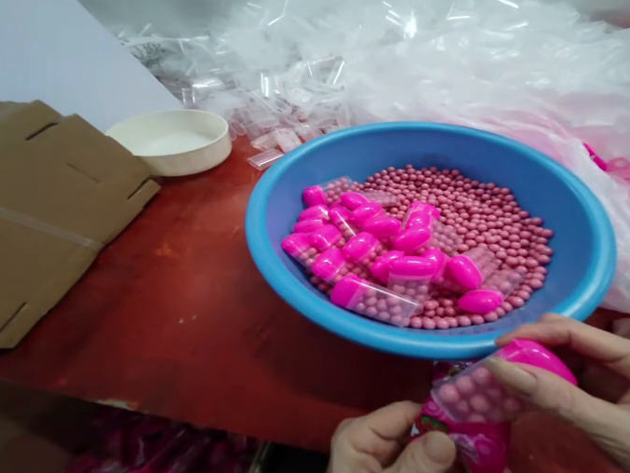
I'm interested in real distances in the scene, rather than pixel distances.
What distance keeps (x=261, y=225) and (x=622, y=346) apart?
0.839 ft

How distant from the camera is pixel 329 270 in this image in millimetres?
271

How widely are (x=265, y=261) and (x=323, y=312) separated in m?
0.071

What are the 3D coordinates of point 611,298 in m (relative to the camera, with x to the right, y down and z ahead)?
(0.277, 0.079, 0.247)

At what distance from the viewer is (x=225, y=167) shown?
497 millimetres

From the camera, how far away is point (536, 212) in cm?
29.5

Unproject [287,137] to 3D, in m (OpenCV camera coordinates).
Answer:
(-0.047, -0.227, 0.496)

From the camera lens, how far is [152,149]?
19.86 inches

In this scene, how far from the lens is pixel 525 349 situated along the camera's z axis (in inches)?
5.73

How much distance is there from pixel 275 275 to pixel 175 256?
0.217 meters

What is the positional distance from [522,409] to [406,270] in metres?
0.126

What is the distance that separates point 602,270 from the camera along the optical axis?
202 millimetres

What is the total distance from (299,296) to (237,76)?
0.583 metres

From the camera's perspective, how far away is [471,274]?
0.251 meters

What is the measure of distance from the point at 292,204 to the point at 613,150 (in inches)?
16.83

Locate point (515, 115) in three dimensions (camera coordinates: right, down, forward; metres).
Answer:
(0.230, -0.183, 0.287)

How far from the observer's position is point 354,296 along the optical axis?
0.251 m

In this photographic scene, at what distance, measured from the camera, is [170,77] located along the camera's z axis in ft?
1.936
